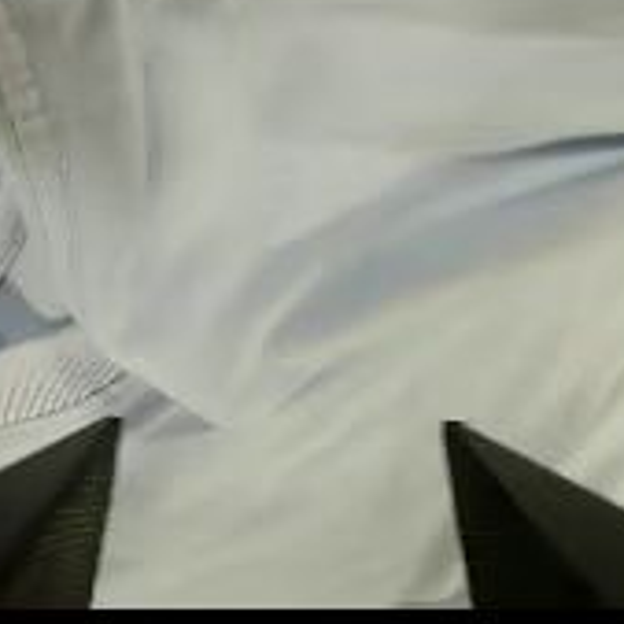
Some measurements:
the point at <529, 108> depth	22 cm
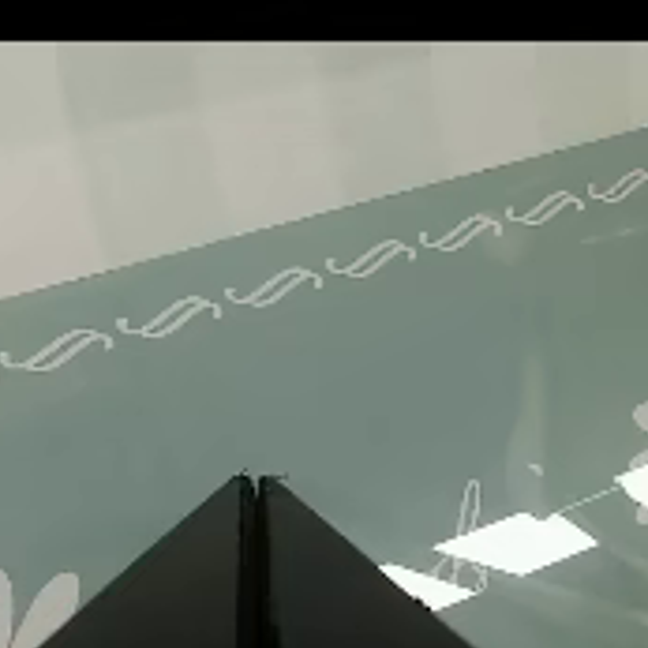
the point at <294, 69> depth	27 cm
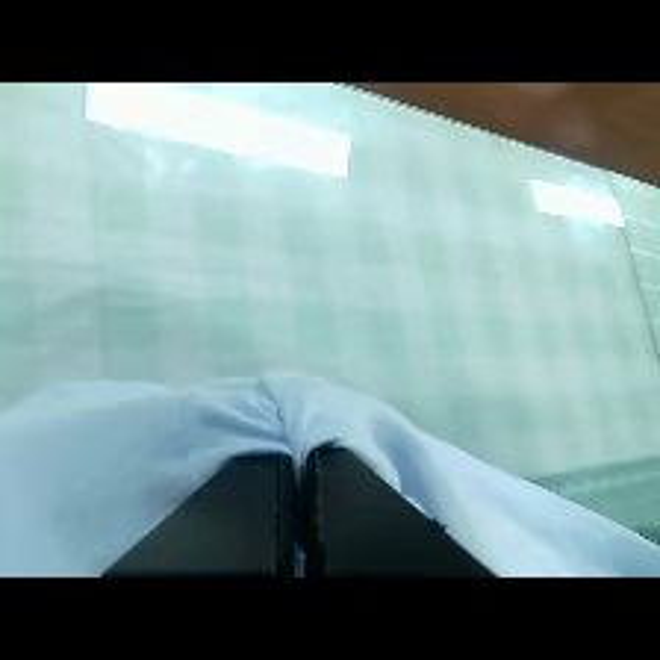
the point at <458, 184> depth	71 cm
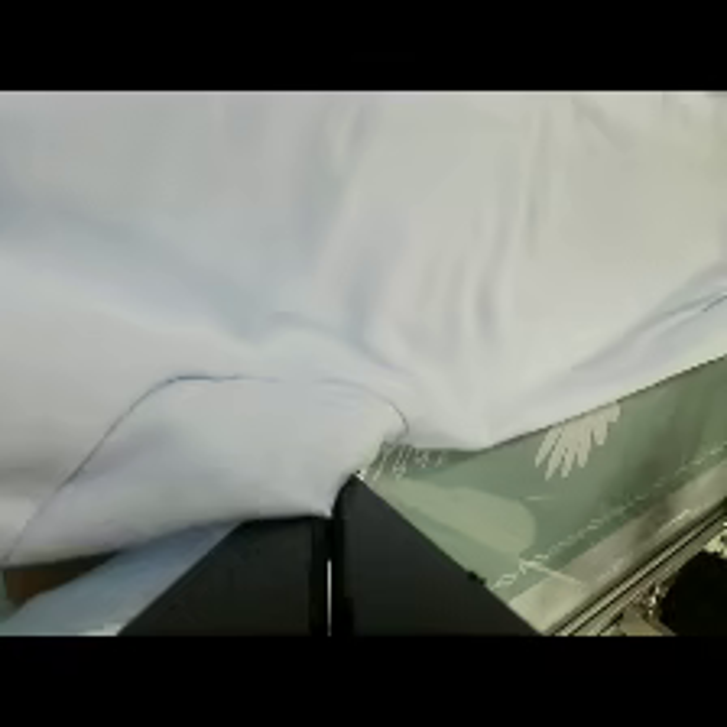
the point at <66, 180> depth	19 cm
